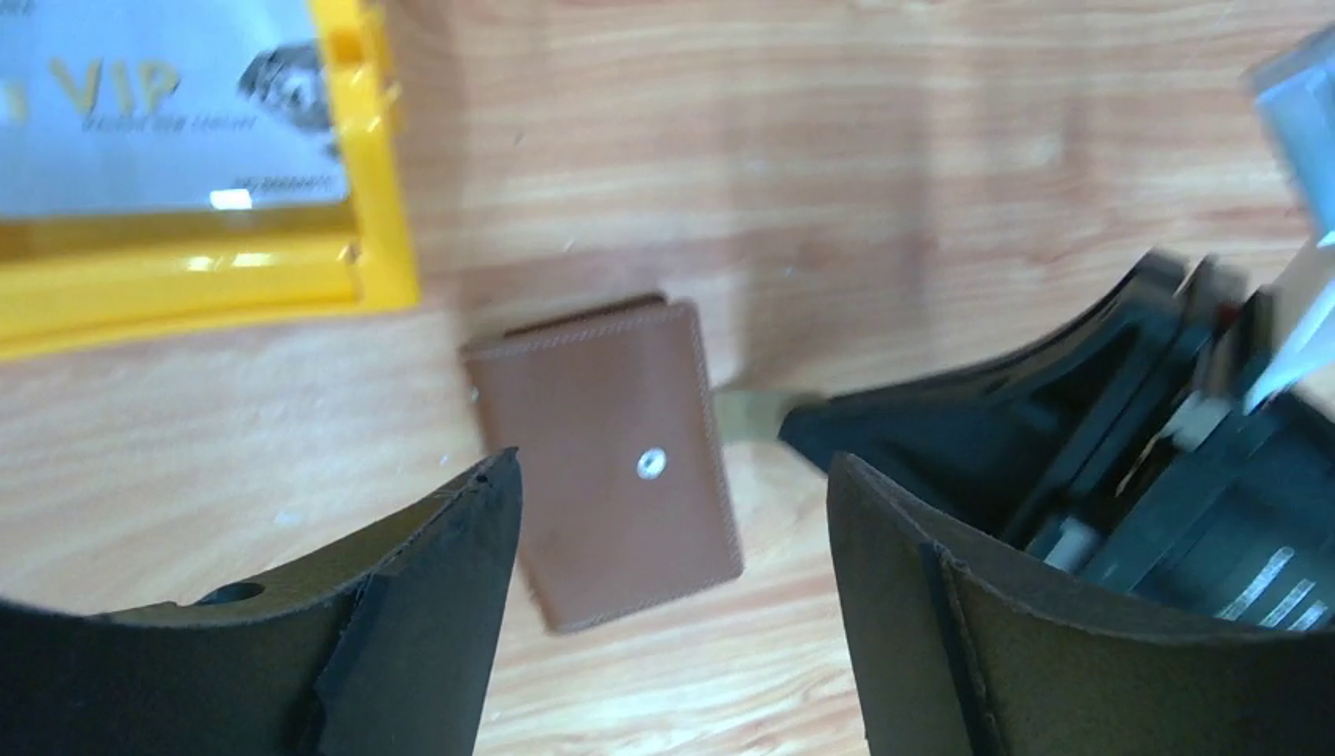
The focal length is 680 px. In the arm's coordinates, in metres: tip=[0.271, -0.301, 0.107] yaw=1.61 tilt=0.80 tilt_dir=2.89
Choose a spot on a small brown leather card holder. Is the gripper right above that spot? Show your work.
Small brown leather card holder: at (591, 381)
Going straight down, the gripper lands at: (599, 402)
Gap right in the picture ≈ -0.003 m
Gap up in the picture ≈ 0.007 m
Picture right, in the arm's axes = (cos(yaw), sin(yaw)) = (cos(1.61), sin(1.61)) = (-0.039, 0.999)
Picture up, in the arm's axes = (-sin(yaw), cos(yaw)) = (-0.999, -0.039)
Move = gap right · picture right + gap up · picture up = -0.003 · (-0.039, 0.999) + 0.007 · (-0.999, -0.039) = (-0.007, -0.003) m
Goal = tip + move = (0.271, -0.301) + (-0.007, -0.003) = (0.264, -0.304) m
Distance to move = √((-0.007)² + (-0.003)²) = 0.008 m
Lined up (within 0.02 m)? 0.008 < 0.02, so yes
